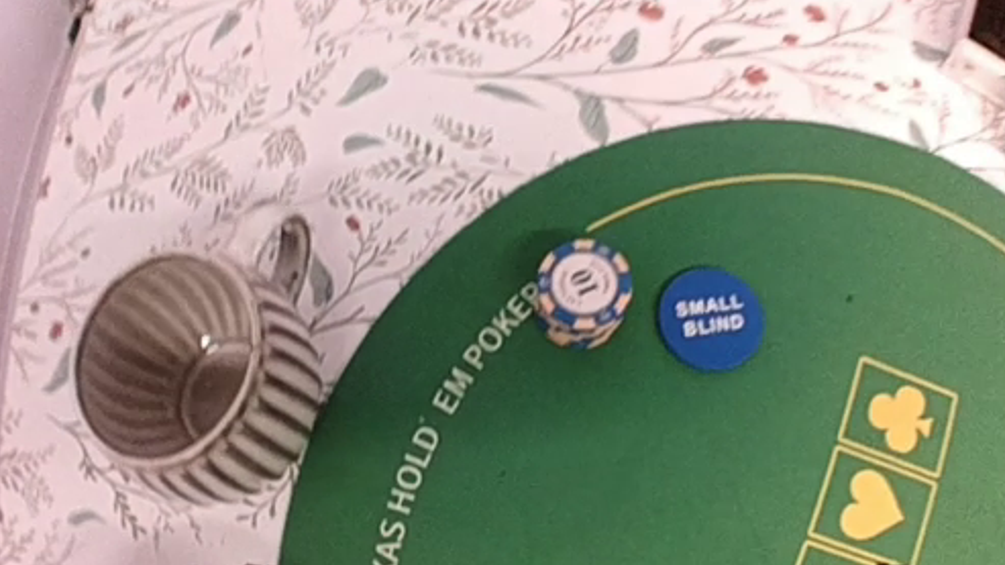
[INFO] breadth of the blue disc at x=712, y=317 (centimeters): 4.9
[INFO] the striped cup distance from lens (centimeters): 28.0
